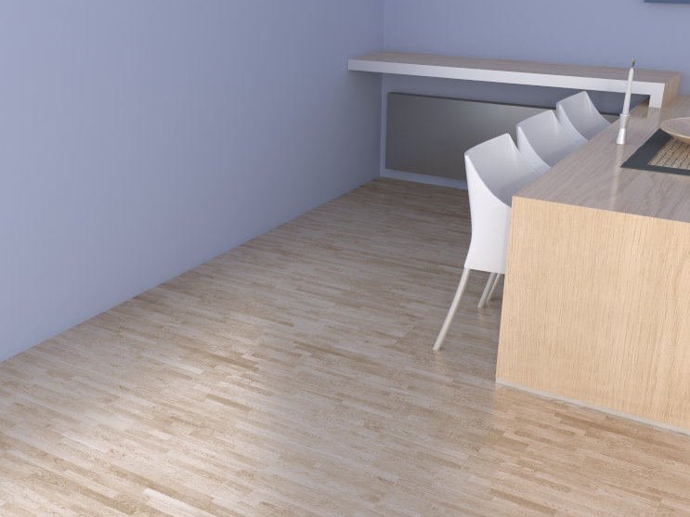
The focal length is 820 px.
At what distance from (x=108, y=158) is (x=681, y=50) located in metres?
3.11

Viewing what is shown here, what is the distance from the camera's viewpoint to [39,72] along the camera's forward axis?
122 inches

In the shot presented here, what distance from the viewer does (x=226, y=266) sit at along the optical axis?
4133 mm

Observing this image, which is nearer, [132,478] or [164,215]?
[132,478]

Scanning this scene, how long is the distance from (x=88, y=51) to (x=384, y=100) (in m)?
2.62

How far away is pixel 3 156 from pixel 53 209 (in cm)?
32

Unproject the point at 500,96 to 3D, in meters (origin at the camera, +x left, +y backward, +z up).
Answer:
(-0.95, -5.16, 0.99)

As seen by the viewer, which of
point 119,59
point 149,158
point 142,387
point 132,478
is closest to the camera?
point 132,478

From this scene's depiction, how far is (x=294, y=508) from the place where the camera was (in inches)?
92.8

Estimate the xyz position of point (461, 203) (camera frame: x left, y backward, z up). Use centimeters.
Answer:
(-72, -516, 34)

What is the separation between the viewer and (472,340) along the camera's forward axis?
3393mm

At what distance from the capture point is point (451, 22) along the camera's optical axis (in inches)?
203

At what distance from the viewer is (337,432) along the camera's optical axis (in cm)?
273

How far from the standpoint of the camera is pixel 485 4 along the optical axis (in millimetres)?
5030

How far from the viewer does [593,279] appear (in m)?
2.76

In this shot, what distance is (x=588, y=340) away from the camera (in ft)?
9.28

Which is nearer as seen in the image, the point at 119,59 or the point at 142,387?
the point at 142,387

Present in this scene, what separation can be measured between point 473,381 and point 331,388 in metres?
0.53

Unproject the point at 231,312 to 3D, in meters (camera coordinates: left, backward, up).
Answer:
(0.50, -3.62, -0.24)

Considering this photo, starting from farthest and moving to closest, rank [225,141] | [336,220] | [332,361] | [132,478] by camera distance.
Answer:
1. [336,220]
2. [225,141]
3. [332,361]
4. [132,478]

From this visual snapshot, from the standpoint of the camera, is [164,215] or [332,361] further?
[164,215]

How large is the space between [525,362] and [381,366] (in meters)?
0.55

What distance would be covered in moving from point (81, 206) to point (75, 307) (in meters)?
0.43
